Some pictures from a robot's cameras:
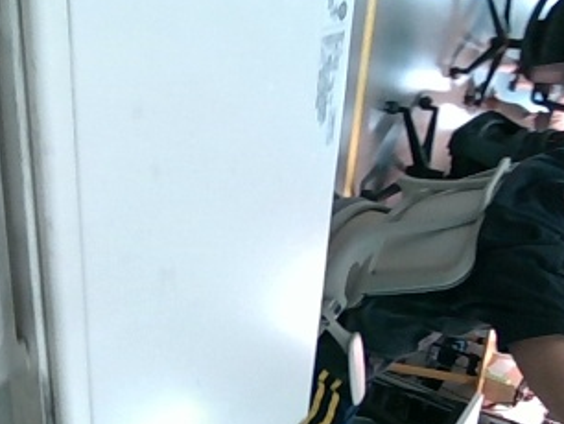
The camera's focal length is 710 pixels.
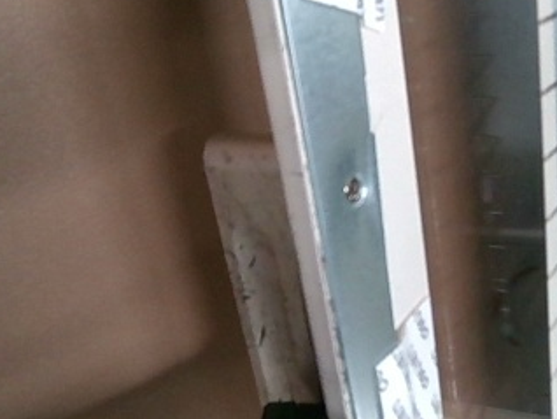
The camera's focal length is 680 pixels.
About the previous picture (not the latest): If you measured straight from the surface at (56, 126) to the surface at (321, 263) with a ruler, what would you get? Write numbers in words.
Twenty-two centimetres.
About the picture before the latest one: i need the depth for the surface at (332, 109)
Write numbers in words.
Thirty-seven centimetres.
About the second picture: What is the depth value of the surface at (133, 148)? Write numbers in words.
Seventeen centimetres.
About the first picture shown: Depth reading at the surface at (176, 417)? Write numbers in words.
Thirty-two centimetres.
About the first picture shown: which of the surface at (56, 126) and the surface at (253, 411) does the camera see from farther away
The surface at (253, 411).
